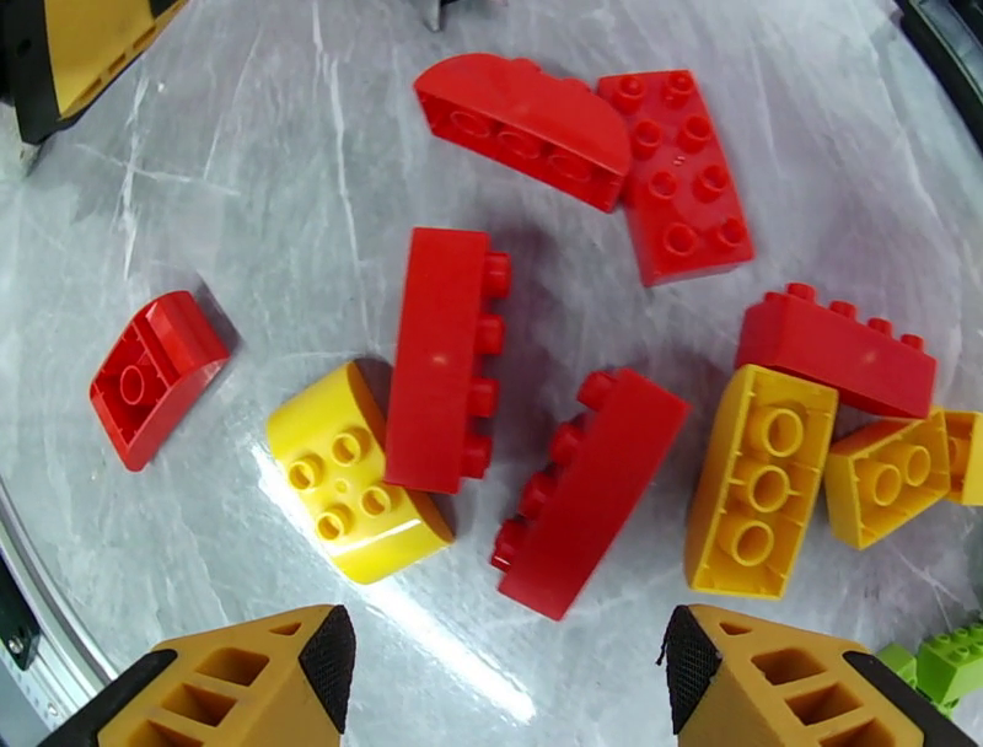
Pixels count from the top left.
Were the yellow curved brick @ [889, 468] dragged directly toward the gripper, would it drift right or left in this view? Left
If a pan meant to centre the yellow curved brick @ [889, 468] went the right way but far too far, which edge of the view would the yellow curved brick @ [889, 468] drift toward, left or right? Left
